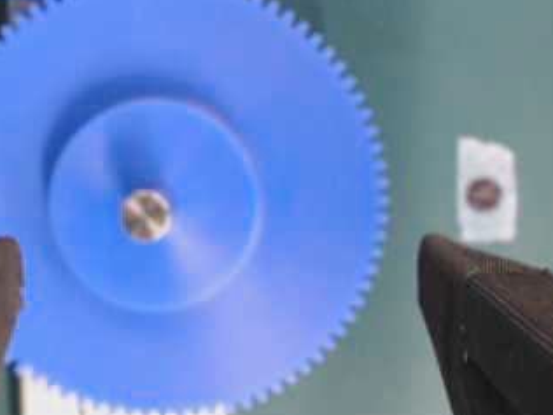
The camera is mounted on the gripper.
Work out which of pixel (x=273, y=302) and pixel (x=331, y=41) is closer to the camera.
pixel (x=273, y=302)
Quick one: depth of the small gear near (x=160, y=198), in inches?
10.1 in
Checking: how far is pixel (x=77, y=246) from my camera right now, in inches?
10.8 in
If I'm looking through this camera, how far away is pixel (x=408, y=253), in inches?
13.2 in
